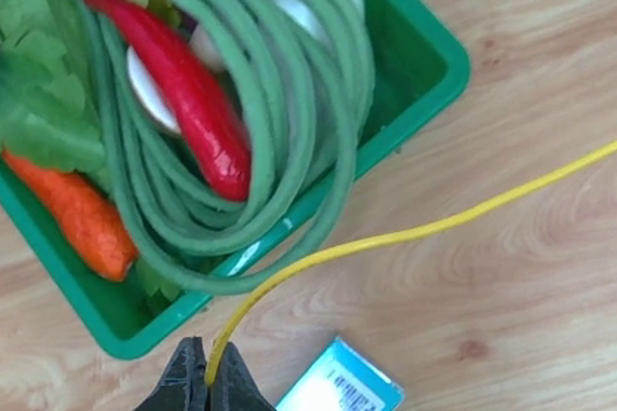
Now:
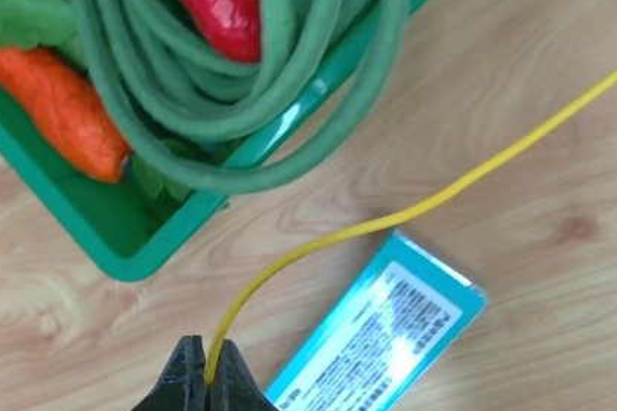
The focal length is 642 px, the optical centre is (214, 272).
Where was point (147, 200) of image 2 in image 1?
[144, 298]
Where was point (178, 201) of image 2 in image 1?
[169, 300]
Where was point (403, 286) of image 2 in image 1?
[340, 380]
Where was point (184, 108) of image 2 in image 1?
[182, 229]
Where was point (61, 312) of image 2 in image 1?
[50, 391]
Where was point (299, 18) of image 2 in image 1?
[278, 174]
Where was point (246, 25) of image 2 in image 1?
[238, 175]
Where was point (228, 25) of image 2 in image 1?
[225, 173]
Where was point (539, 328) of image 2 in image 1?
out of view
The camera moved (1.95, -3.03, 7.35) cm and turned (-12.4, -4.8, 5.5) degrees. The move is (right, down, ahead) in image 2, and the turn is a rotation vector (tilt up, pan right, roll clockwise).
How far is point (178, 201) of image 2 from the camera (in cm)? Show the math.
Match in image 1: (169, 300)
Lens distortion: small
Without the rotation = (169, 300) rotated by (12.4, 4.8, -5.5) degrees = (219, 162)
Shift in x = 219 - 178 = 41 px
Pixels from centre = 219 - 214 = 5 px
Depth = (focal length * move right - pixels from centre * move ahead) / shift = (642 * 1.95 - 5 * 7.35) / 41 = (1251.9 - 36.75) / 41 = 1215.15 / 41 = 29.6 cm
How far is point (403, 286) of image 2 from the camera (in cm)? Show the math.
Match in image 1: (340, 380)
Lens distortion: small
Without the rotation = (340, 380) rotated by (12.4, 4.8, -5.5) degrees = (399, 226)
Shift in y = 226 - 286 = -60 px
Pixels from centre = 226 - 272 = -46 px
Depth = (focal length * move down - pixels from centre * move ahead) / shift = (642 * (-3.03) - (-46) * 7.35) / (-60) = (-1945.26 - (-338.1)) / (-60) = -1607.16 / (-60) = 26.8 cm
